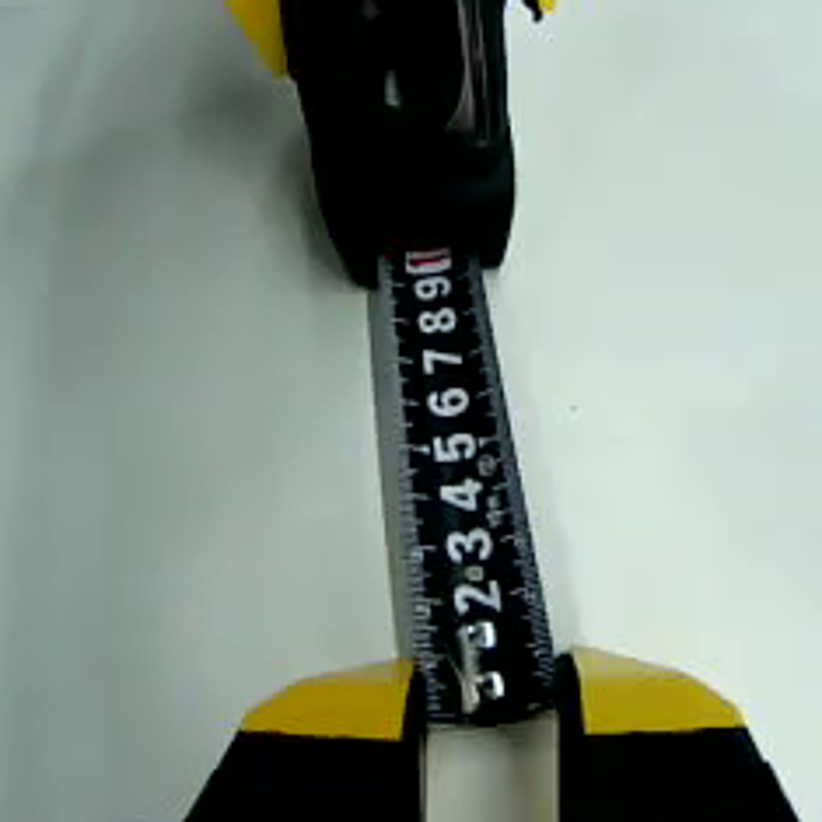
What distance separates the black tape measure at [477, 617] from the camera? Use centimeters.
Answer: I'd estimate 11.7 centimeters.
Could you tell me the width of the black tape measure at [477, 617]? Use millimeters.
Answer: Around 23 millimeters across.
